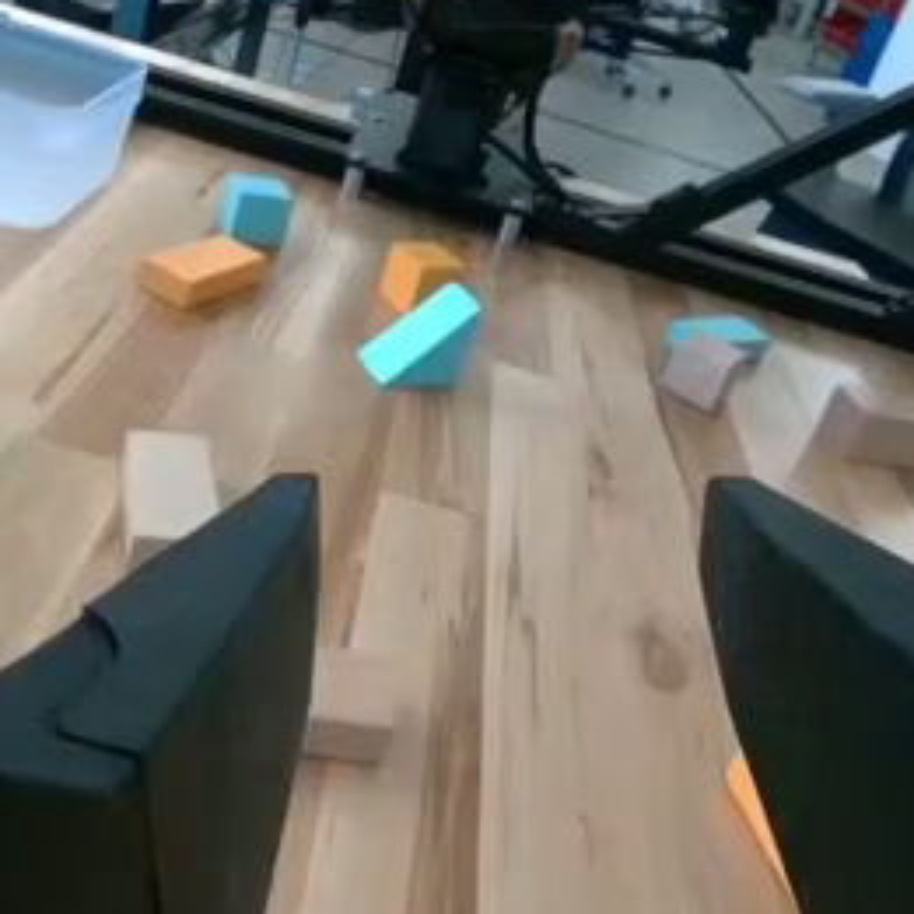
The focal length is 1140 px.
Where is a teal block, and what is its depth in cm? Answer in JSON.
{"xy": [414, 355], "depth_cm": 51.5}
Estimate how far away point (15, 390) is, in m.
0.426
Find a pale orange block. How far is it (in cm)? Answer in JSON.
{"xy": [355, 681], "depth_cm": 32.6}
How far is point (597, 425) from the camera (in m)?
0.542
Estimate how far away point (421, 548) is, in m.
0.414
